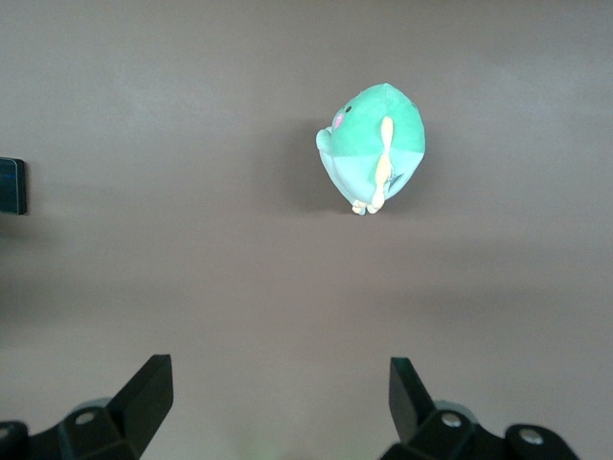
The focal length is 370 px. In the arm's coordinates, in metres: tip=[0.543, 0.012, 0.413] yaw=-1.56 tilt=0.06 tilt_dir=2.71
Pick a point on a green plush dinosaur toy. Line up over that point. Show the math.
Green plush dinosaur toy: pixel (371, 148)
Spot straight below the gripper: (305, 225)
Offset right in the picture ≈ 0.073 m
Offset up in the picture ≈ 0.107 m
Picture right, in the arm's axes = (cos(yaw), sin(yaw)) = (cos(-1.56), sin(-1.56)) = (0.011, -1.000)
Picture up, in the arm's axes = (-sin(yaw), cos(yaw)) = (1.000, 0.011)
Move = offset right × picture right + offset up × picture up = 0.073 × (0.011, -1.000) + 0.107 × (1.000, 0.011) = (0.108, -0.072) m
Target = tip + move = (0.543, 0.012) + (0.108, -0.072) = (0.651, -0.060) m
Distance to move = √(0.108² + (-0.072)²) = 0.130 m
Already lined up (within 0.02 m)? 0.130 ≥ 0.02, so no
